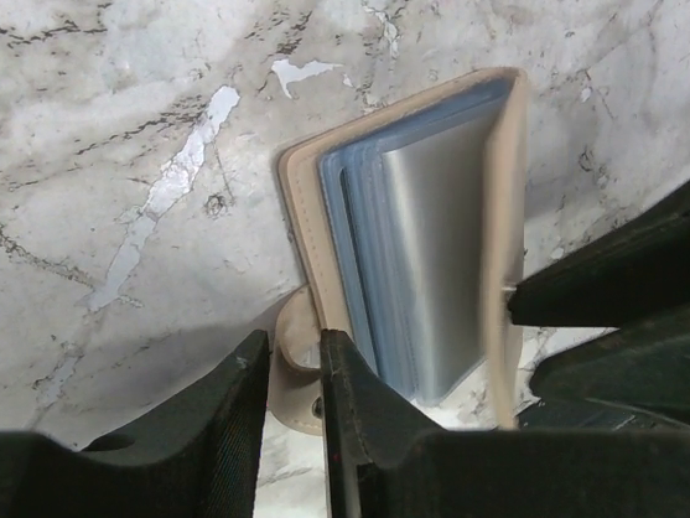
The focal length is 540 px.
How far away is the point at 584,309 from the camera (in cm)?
16.5

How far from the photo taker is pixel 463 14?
0.165 metres

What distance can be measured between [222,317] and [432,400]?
9.0 centimetres

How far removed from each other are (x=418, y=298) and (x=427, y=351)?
0.071 ft

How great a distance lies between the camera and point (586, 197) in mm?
239

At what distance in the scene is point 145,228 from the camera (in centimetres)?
12.8

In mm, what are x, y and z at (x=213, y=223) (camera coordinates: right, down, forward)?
(-34, -9, 139)

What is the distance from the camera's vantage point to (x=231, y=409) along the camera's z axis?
88 millimetres

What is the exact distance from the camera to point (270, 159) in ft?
0.467

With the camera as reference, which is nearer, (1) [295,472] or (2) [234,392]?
(2) [234,392]

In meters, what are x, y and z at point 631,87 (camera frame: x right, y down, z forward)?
(0.119, -0.072, 0.230)

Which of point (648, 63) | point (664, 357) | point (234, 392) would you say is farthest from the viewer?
point (648, 63)

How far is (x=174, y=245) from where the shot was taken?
0.134 meters

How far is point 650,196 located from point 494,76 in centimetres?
14.2

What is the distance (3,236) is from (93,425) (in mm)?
56

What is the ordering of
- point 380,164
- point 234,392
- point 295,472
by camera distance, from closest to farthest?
point 234,392
point 380,164
point 295,472

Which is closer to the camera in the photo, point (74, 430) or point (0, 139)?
point (0, 139)

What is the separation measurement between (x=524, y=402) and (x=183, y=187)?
0.208 metres

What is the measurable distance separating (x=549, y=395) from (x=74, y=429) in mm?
126

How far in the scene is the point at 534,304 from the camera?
0.537ft

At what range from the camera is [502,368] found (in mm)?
181

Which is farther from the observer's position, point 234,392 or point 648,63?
point 648,63

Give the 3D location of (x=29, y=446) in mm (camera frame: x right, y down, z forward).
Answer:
(-20, 12, 32)
